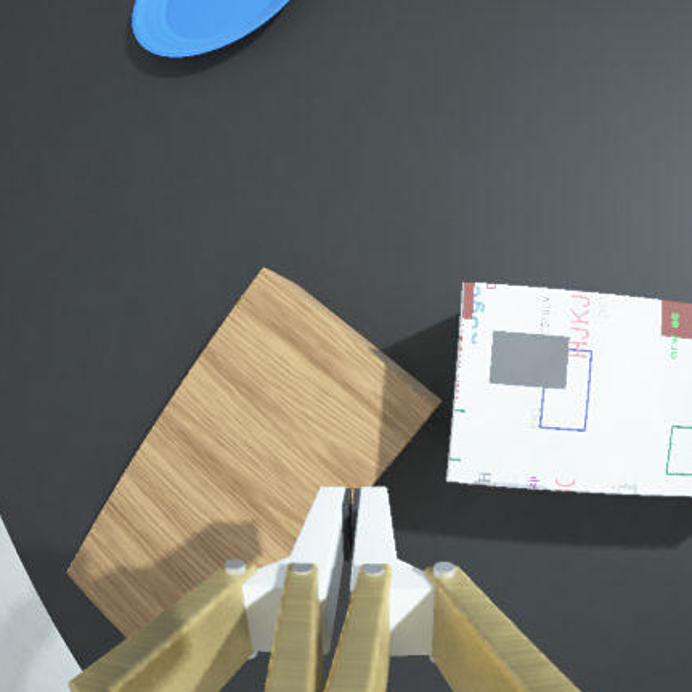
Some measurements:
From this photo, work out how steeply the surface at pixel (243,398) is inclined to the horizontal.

0 degrees

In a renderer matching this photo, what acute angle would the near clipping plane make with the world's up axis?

76 degrees

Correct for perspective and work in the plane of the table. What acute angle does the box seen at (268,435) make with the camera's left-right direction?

51 degrees

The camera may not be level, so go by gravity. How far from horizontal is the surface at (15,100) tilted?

0 degrees

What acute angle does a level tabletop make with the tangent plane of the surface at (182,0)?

0 degrees

